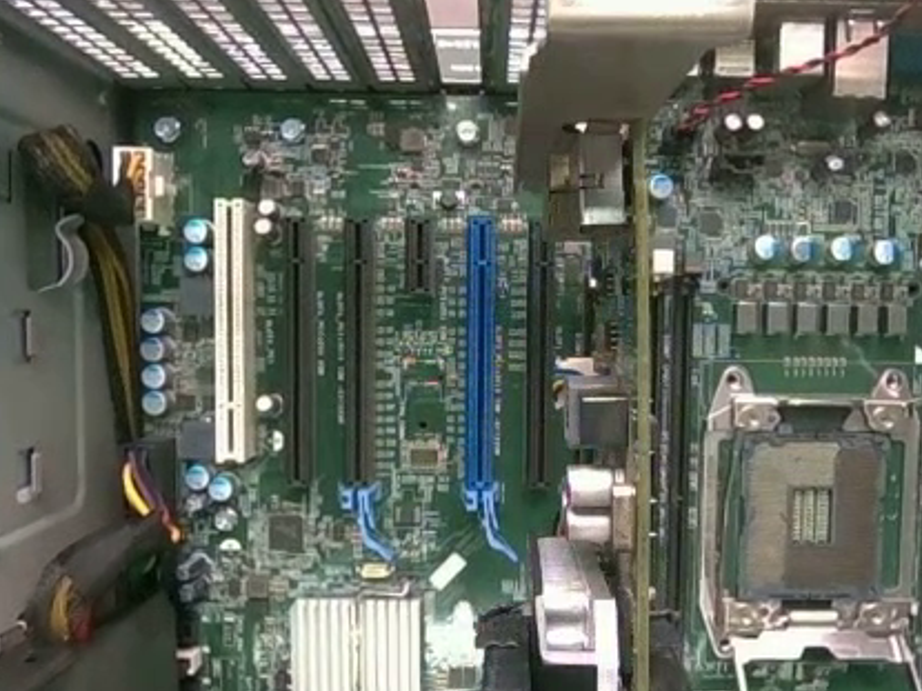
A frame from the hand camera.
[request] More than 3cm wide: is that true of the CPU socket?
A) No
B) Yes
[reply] B
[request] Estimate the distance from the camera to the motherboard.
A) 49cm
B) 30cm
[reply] B
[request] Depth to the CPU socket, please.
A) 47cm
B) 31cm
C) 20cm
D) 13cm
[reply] B
